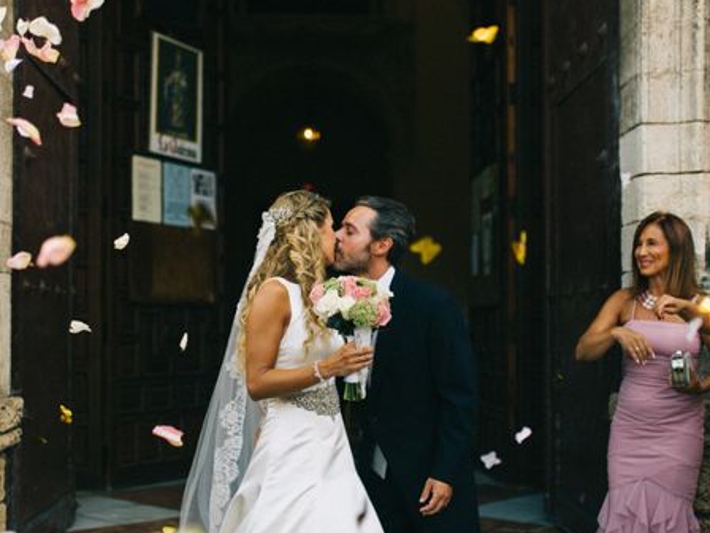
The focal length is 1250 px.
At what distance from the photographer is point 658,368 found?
5.01 meters

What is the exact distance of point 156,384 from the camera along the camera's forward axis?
8812 millimetres

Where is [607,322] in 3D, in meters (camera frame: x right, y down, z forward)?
(1.04, 0.23, 5.12)

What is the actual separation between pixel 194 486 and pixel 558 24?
3.39 meters

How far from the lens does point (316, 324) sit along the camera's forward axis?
4266 millimetres

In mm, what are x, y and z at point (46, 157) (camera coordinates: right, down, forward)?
(-1545, -544, 6246)

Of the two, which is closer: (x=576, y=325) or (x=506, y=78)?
(x=576, y=325)

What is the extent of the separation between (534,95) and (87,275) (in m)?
3.29

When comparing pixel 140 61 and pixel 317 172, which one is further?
pixel 317 172

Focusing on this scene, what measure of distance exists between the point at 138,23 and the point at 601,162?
12.8 ft

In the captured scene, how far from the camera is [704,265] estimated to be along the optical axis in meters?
5.39

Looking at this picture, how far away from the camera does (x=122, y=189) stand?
852 centimetres

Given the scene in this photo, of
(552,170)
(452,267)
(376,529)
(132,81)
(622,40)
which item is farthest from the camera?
(452,267)

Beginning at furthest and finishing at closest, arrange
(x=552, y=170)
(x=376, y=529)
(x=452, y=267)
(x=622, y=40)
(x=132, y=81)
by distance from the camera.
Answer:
1. (x=452, y=267)
2. (x=132, y=81)
3. (x=552, y=170)
4. (x=622, y=40)
5. (x=376, y=529)

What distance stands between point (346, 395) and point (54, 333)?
268 centimetres

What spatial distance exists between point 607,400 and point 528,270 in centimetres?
278

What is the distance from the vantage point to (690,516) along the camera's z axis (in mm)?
4970

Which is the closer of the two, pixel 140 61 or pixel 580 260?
pixel 580 260

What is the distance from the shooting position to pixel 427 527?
176 inches

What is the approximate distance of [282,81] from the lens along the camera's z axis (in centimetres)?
1615

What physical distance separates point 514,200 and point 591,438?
266 centimetres

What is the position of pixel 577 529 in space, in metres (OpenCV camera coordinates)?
(1.15, 1.36, 6.49)

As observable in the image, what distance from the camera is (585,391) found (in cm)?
641
